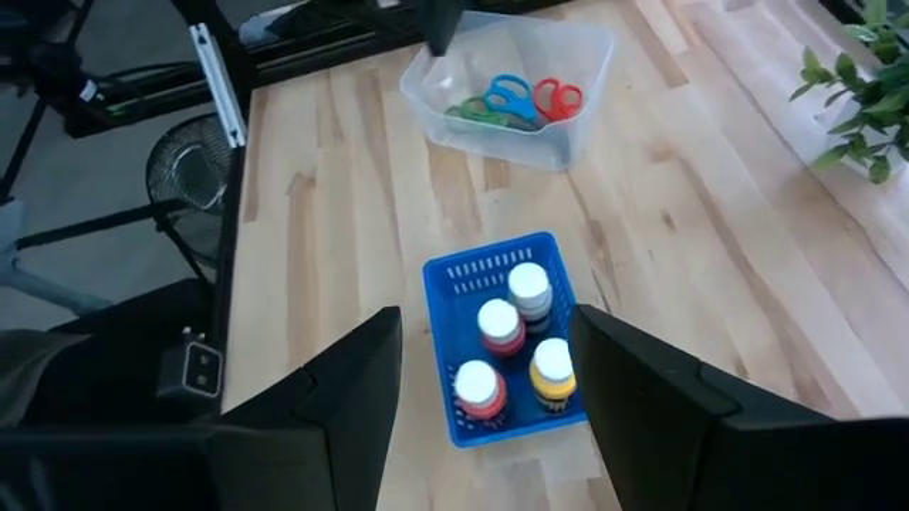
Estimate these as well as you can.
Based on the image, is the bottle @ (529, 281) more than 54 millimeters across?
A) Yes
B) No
B) No
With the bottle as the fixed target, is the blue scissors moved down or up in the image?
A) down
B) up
A) down
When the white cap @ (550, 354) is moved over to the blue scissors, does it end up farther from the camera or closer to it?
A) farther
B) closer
A) farther
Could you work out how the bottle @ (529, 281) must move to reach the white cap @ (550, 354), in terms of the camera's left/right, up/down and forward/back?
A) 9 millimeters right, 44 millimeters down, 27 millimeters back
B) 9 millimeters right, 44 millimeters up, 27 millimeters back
A) 9 millimeters right, 44 millimeters down, 27 millimeters back
